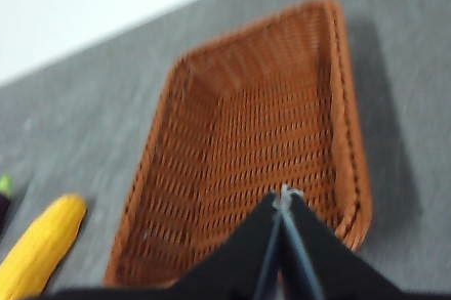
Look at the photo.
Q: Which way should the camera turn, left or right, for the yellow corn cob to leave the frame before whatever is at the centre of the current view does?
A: right
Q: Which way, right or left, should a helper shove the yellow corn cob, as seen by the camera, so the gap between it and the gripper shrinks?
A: right
